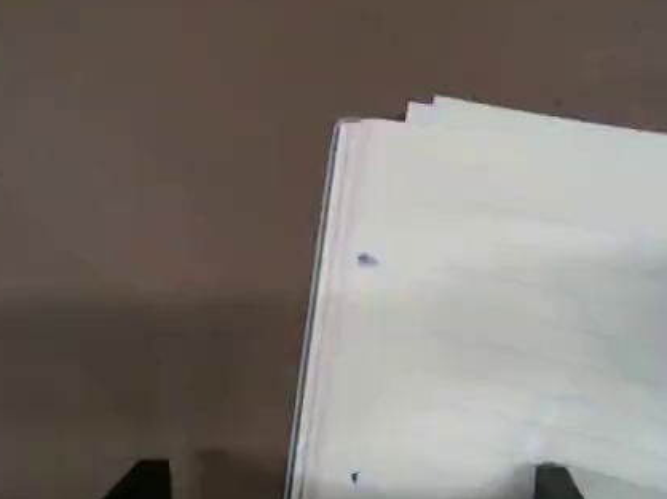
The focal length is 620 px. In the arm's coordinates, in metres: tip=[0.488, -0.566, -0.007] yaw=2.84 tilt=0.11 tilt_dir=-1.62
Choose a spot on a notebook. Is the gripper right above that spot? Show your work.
Notebook: at (650, 311)
Spot straight below the gripper: (356, 472)
Gap right in the picture ≈ 0.069 m
Gap up in the picture ≈ 0.042 m
Picture right, in the arm's axes = (cos(yaw), sin(yaw)) = (cos(2.84), sin(2.84)) = (-0.955, 0.297)
Picture up, in the arm's axes = (-sin(yaw), cos(yaw)) = (-0.297, -0.955)
Move = gap right × picture right + gap up × picture up = 0.069 × (-0.955, 0.297) + 0.042 × (-0.297, -0.955) = (-0.078, -0.020) m
New position = tip + move = (0.488, -0.566) + (-0.078, -0.020) = (0.410, -0.586) m
Length of the move = √((-0.078)² + (-0.020)²) = 0.081 m
Lined up (within 0.02 m)? 0.081 ≥ 0.02, so no
